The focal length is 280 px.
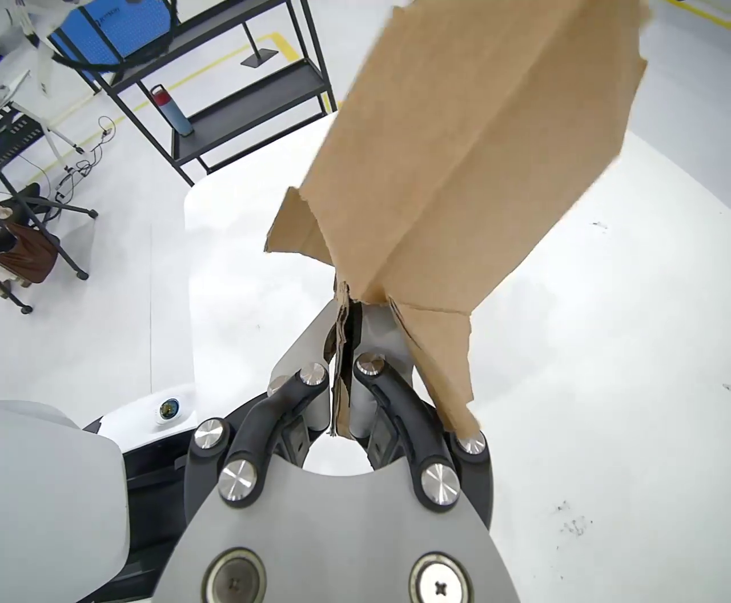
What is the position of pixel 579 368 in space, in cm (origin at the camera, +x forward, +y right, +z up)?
(21.3, 19.7, -6.0)

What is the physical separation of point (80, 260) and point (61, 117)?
259.5cm

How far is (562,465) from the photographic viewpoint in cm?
19.0

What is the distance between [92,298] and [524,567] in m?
1.821

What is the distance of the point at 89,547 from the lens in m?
0.227

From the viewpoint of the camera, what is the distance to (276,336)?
0.306 m

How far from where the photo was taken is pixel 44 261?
1366 mm

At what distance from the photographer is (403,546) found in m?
0.050

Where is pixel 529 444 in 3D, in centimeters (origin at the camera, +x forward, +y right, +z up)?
(20.3, 14.5, -11.6)

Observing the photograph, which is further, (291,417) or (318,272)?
(318,272)

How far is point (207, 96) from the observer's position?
1941 millimetres

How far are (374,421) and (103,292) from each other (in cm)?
174.7

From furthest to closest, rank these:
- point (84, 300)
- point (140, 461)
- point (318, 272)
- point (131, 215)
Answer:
1. point (131, 215)
2. point (84, 300)
3. point (140, 461)
4. point (318, 272)

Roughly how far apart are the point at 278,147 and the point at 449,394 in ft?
1.621

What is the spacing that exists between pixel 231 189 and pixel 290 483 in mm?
468

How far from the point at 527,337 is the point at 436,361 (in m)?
0.208

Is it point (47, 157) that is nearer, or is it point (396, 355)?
point (396, 355)

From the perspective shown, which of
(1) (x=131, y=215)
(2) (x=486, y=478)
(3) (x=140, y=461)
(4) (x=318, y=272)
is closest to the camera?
(2) (x=486, y=478)

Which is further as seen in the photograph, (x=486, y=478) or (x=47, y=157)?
(x=47, y=157)

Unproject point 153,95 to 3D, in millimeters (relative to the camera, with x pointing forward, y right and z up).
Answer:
(1078, -774, 826)

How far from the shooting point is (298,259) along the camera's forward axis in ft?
1.128

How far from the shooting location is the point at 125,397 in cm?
105.0

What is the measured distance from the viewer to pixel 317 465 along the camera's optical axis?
23.9 centimetres
